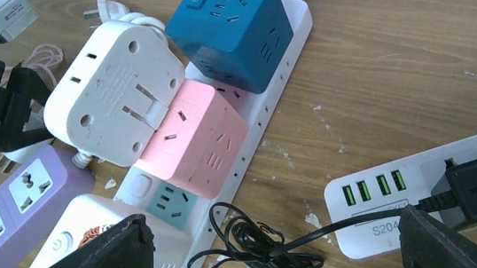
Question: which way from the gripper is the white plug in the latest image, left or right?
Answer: Left.

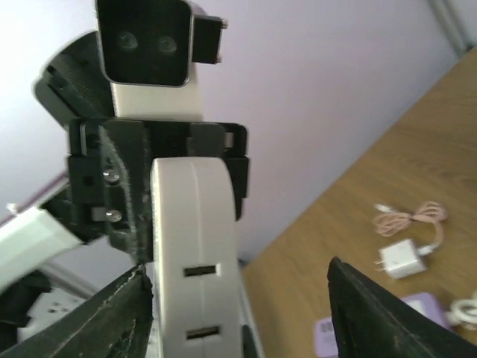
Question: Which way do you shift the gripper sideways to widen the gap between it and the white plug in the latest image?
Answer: Left.

